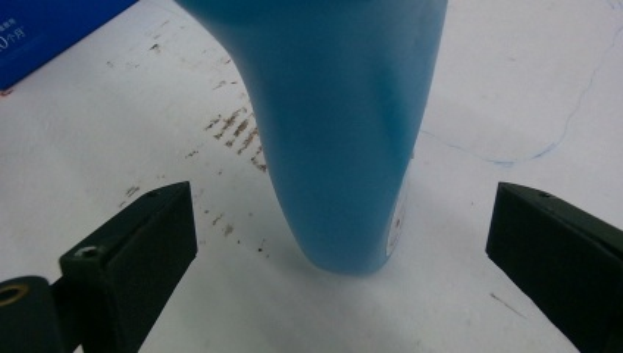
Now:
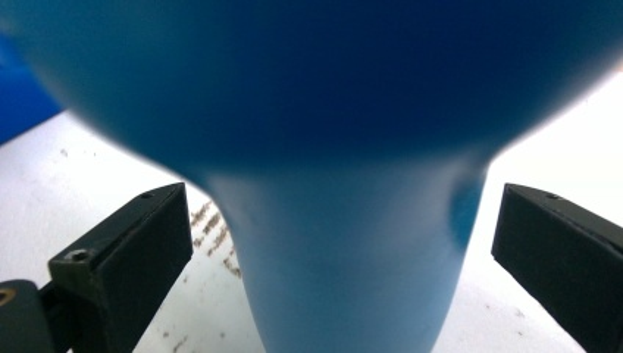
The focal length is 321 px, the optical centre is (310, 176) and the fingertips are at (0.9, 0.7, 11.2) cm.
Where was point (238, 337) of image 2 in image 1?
[263, 215]
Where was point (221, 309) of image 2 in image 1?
[249, 194]
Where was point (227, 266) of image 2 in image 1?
[253, 163]
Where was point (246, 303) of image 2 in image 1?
[271, 189]
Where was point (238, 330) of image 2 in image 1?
[263, 210]
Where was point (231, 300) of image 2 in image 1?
[257, 189]
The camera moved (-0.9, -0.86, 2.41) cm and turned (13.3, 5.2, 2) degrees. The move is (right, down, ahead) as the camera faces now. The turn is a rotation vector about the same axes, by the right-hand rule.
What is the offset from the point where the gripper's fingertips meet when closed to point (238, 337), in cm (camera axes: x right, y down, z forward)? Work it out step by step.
Same point in image 1: (263, 215)
Lens distortion: small
With the camera's turn undone = (263, 215) rotated by (-13.3, -5.2, -2) degrees = (232, 298)
Parallax in y = 298 - 337 = -39 px
Pixels from centre = 298 - 176 = 122 px
Depth = (focal length · move down - pixels from centre · move ahead) / parallax = (321 · (-0.86) - 122 · 2.41) / (-39) = (-276.06 - 294.02) / (-39) = -570.08 / (-39) = 14.6 cm
Right of the camera = (x - centre x) · depth / focal length = (238 - 310) · 14.6 / 321 = -3.3 cm
Down from the camera = (y - centre y) · depth / focal length = (337 - 176) · 14.6 / 321 = 7.3 cm
Offset = (right, down, depth) - fingertips = (-3.3, 7.3, 14.6) - (0.9, 0.7, 11.2) = (-4.2, 6.6, 3.4) cm
Is that point where the fingertips would close? no
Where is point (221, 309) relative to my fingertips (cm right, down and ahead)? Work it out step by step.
Same point in image 1: (249, 194)
Lens distortion: small
With the camera's turn undone = (249, 194) rotated by (-13.3, -5.2, -2) degrees = (217, 275)
Parallax in y = 275 - 309 = -34 px
Pixels from centre = 275 - 176 = 99 px
Depth = (focal length · move down - pixels from centre · move ahead) / parallax = (321 · (-0.86) - 99 · 2.41) / (-34) = (-276.06 - 238.59) / (-34) = -514.65 / (-34) = 15.1 cm
Right of the camera = (x - centre x) · depth / focal length = (221 - 310) · 15.1 / 321 = -4.2 cm
Down from the camera = (y - centre y) · depth / focal length = (309 - 176) · 15.1 / 321 = 6.3 cm
Offset = (right, down, depth) - fingertips = (-4.2, 6.3, 15.1) - (0.9, 0.7, 11.2) = (-5.1, 5.6, 3.9) cm
Is that point where the fingertips would close? no
